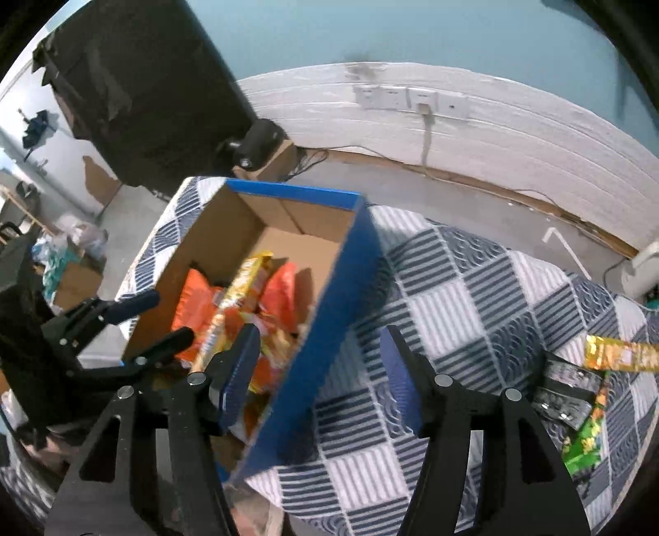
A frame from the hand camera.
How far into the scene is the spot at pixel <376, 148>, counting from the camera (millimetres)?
833

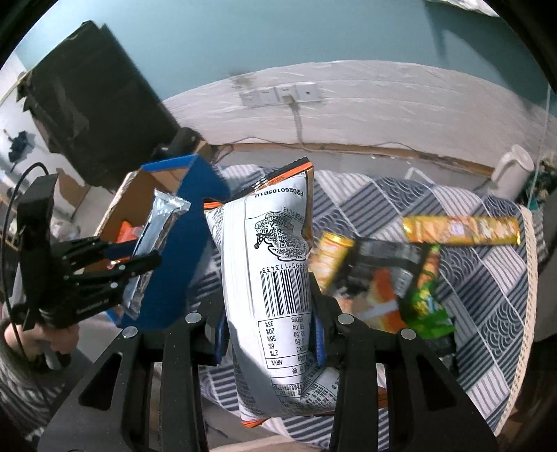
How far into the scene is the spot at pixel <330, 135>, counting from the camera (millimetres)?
829

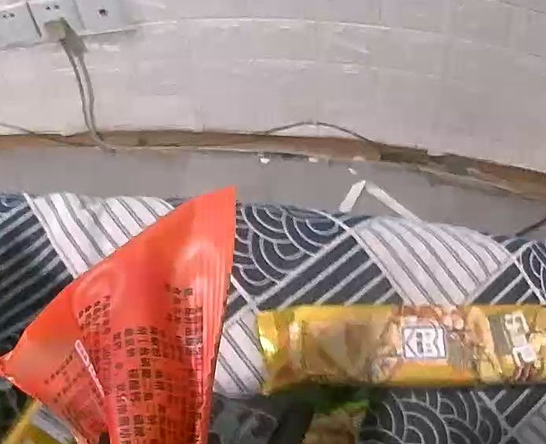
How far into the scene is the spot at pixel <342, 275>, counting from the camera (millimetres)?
270

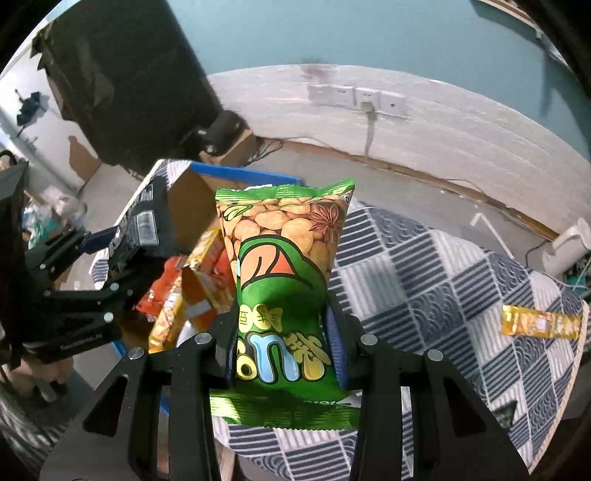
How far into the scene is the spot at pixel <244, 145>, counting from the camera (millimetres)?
999

